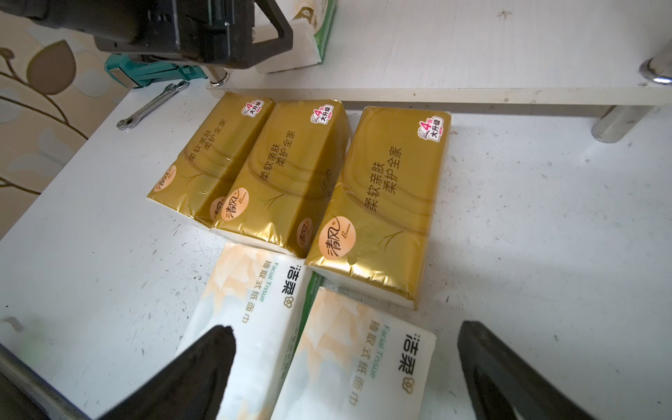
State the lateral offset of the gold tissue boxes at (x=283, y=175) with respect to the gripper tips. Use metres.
0.055 metres to the left
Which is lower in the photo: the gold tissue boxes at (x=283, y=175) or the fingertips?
the fingertips
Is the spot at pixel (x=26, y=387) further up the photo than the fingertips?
no
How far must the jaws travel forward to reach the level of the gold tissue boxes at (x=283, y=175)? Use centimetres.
around 14.3 centimetres
